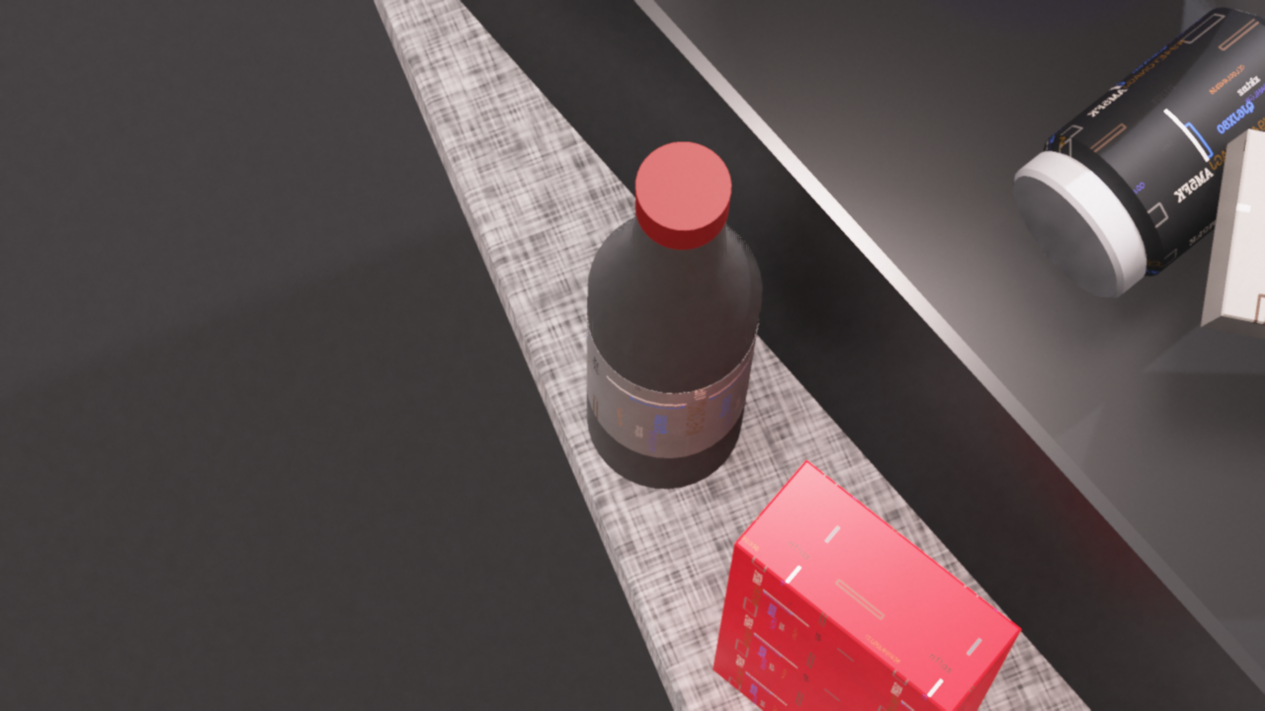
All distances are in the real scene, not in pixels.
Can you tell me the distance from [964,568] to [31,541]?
35.89 inches

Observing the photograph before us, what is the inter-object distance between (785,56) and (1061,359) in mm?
165

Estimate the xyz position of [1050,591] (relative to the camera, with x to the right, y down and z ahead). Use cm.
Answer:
(14.8, 8.4, 111.0)

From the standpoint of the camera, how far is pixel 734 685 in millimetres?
1160

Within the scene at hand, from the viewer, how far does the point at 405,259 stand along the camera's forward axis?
6.588ft

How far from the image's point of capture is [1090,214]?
3.796ft

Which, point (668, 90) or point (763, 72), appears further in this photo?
point (763, 72)

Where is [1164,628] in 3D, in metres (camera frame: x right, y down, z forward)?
(0.176, 0.090, 1.032)

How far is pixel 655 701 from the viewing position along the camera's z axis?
191.5 cm

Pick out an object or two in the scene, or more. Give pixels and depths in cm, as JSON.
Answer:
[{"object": "jar", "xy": [1147, 157], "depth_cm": 116.2}]

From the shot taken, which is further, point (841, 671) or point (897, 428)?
point (897, 428)

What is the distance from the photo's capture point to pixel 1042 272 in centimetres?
121.7

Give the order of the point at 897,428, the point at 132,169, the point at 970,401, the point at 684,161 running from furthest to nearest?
the point at 132,169 > the point at 897,428 > the point at 970,401 > the point at 684,161

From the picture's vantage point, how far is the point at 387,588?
1936 mm

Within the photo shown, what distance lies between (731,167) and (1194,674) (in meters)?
0.238

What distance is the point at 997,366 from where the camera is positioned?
3.950ft

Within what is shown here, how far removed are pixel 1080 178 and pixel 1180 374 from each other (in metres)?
0.096

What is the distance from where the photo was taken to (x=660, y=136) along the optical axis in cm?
114.6
